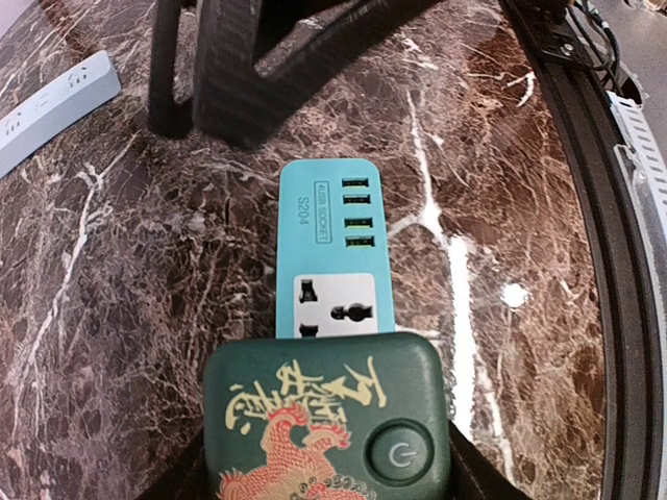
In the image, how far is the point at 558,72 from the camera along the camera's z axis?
0.809 ft

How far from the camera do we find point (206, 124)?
0.063 meters

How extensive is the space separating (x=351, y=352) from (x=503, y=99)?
243mm

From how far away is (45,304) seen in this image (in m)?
0.179

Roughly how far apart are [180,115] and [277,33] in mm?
58

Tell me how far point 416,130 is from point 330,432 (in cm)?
19.8

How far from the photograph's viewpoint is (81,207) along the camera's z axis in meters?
0.203

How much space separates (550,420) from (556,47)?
314mm

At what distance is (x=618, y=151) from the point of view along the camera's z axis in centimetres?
21.0

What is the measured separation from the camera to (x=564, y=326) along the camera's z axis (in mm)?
170

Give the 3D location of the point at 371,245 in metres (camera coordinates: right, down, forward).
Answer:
(0.021, -0.003, 0.156)

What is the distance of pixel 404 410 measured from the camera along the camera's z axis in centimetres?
7.1

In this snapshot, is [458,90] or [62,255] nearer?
[62,255]

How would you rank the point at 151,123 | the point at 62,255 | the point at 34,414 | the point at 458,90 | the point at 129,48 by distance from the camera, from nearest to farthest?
the point at 151,123 → the point at 34,414 → the point at 62,255 → the point at 458,90 → the point at 129,48

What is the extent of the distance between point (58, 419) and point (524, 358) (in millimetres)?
267

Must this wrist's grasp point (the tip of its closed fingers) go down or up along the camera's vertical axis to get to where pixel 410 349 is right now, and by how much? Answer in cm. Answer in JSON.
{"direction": "up", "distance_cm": 3.2}

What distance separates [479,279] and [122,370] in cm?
20.1

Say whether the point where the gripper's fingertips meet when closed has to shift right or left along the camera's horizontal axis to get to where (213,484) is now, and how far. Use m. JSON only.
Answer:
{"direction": "left", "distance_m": 0.027}

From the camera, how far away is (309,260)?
0.152m

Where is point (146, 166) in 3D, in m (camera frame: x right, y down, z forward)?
(-0.118, -0.057, 0.213)

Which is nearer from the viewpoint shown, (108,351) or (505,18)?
(108,351)

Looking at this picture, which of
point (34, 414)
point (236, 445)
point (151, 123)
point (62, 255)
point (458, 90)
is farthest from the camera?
point (458, 90)

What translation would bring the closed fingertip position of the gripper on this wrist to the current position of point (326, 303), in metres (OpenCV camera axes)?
(-0.002, -0.033, 0.052)

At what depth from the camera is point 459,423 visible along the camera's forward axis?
155 mm

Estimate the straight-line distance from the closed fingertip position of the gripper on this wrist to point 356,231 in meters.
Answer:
0.091

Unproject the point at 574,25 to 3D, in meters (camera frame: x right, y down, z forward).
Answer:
(0.272, -0.246, 0.267)

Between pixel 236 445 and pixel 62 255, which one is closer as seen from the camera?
pixel 236 445
